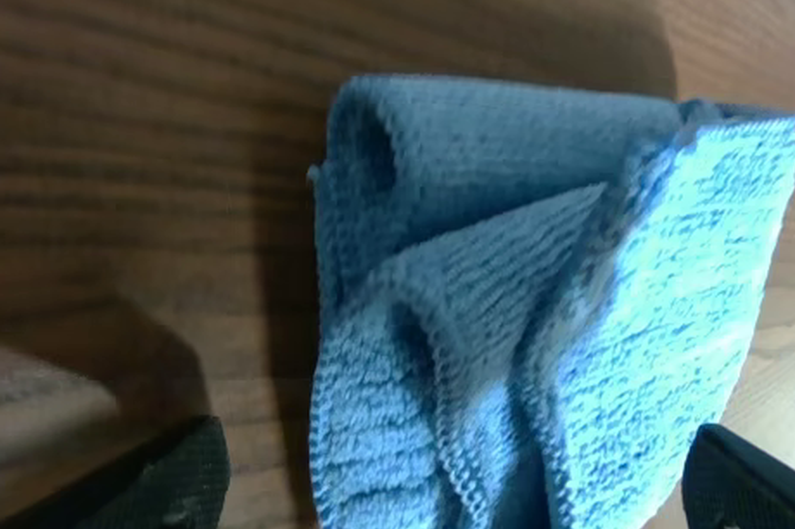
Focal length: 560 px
depth reading for the blue cloth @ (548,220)	3.8 inches
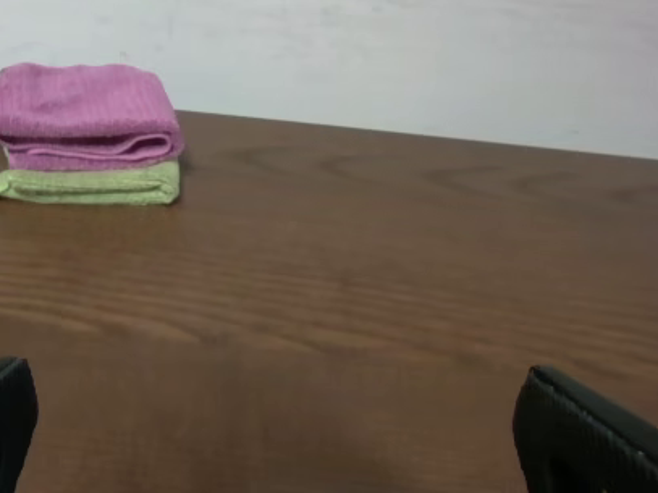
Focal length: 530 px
depth reading for the lime-green cloth @ (141,186)	17.3 inches
